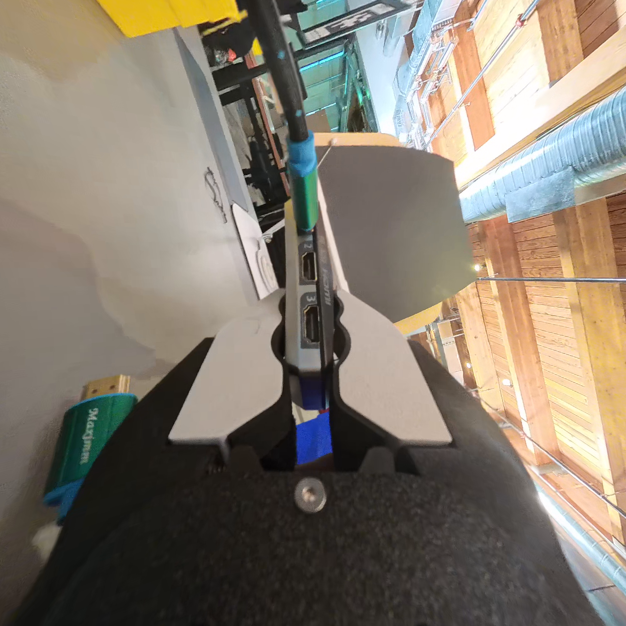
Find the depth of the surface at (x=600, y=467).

3.37 m

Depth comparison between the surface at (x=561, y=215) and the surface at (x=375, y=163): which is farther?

The surface at (x=561, y=215)

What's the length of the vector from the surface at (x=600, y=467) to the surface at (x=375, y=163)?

5.15 m

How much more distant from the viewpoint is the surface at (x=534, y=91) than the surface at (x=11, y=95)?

2.70 m

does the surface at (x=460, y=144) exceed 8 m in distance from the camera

No

